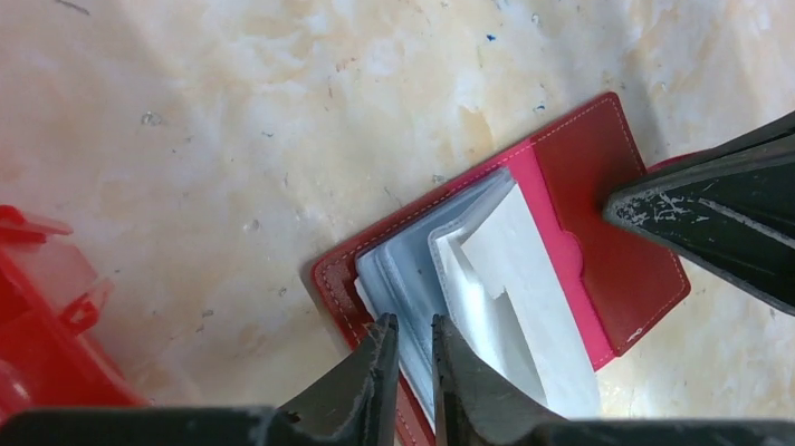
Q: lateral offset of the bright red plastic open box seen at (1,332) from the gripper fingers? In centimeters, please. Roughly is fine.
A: 5 centimeters left
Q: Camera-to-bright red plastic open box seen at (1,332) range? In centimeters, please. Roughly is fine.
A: 5 centimeters
